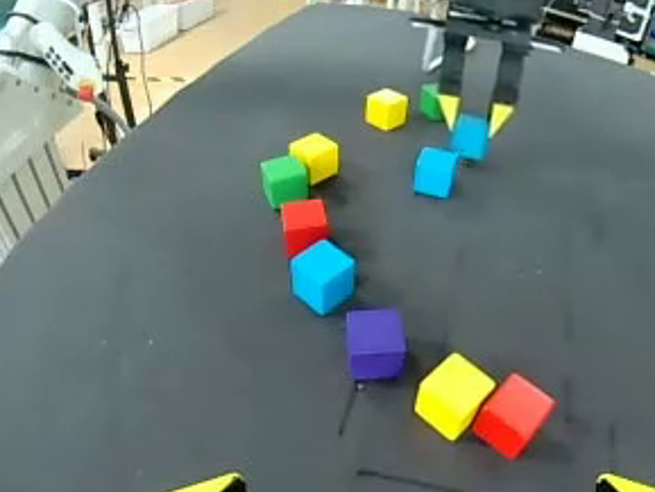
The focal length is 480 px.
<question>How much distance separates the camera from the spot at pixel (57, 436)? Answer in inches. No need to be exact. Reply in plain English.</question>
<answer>The camera sees the spot at pixel (57, 436) at a depth of 10 inches.</answer>
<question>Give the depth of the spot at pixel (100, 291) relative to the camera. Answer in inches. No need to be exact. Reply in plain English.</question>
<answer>The camera is separated from the spot at pixel (100, 291) by 13 inches.</answer>
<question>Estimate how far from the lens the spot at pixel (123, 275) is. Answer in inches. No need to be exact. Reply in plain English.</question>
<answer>The spot at pixel (123, 275) sits 14 inches from the camera.</answer>
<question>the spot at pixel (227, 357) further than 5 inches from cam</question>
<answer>Yes.</answer>
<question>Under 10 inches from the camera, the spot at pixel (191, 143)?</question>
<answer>No.</answer>
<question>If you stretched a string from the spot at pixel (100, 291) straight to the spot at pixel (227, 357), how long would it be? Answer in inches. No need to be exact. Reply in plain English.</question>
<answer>A string stretched from the spot at pixel (100, 291) to the spot at pixel (227, 357) would measure 5 inches.</answer>
